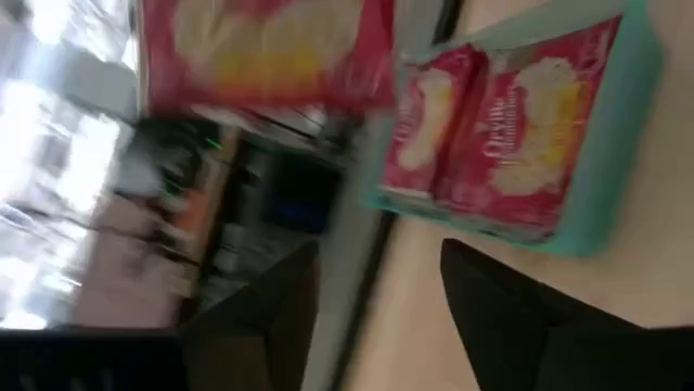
[request] Going by the picture, should the popcorn bag near <524, 136> be shifted right or left to make it less off-centre?
[reply] Left
[request] Does hugging the left side of the frame give more or less clearance from the popcorn bag near <524, 136> than hugging the right side?
[reply] More
